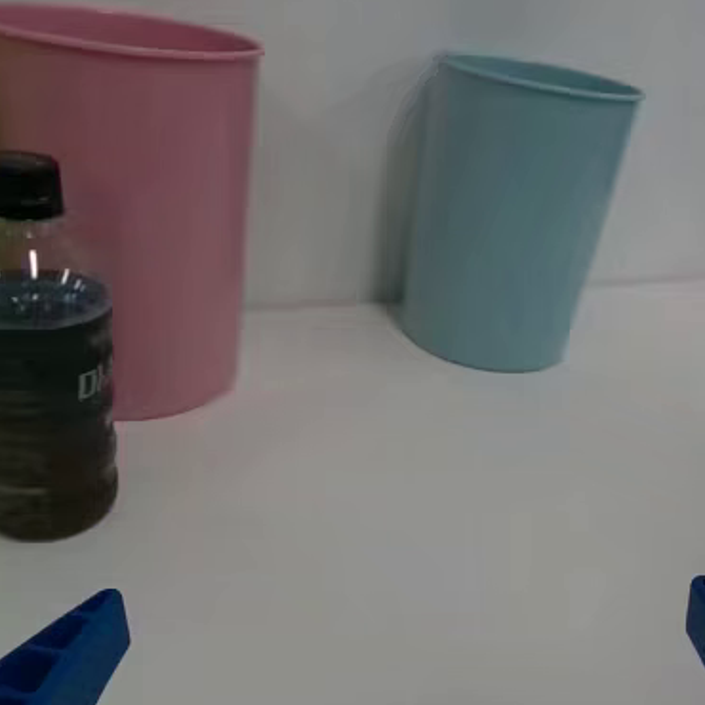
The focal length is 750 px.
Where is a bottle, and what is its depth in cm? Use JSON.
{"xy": [37, 355], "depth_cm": 32.4}
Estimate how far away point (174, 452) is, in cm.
46.2
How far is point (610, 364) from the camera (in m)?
0.67
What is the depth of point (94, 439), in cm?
36.9
